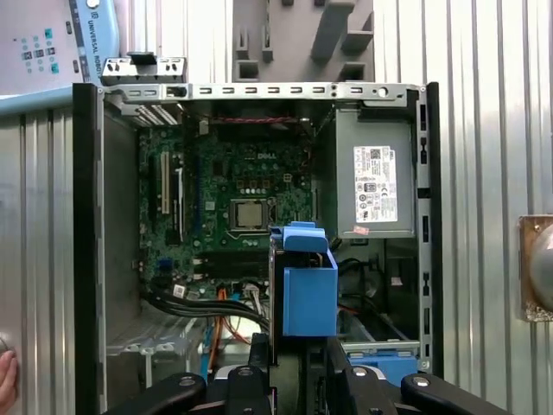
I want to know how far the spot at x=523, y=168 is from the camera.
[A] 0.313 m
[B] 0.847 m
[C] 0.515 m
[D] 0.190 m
[C]
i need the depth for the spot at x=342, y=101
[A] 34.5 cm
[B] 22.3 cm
[A]
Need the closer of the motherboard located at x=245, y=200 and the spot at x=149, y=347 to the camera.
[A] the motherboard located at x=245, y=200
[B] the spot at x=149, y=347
[B]
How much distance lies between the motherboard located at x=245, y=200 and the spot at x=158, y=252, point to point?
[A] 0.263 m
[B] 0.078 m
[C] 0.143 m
[C]
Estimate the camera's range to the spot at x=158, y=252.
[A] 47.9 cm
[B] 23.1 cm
[A]
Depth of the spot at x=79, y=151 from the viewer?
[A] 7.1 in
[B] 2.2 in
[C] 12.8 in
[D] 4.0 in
[C]
